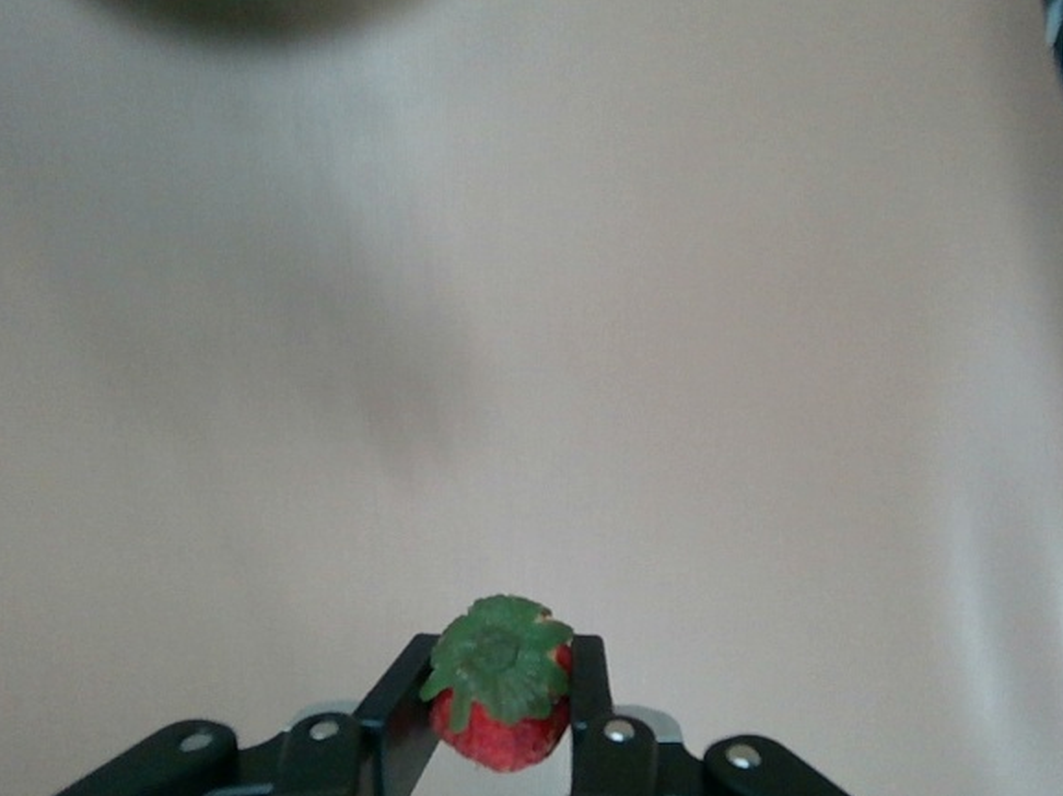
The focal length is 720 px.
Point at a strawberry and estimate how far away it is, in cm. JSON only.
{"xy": [498, 682], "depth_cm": 13.1}
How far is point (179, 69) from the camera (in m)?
0.258
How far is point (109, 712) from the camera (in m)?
0.264
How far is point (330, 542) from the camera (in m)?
0.276
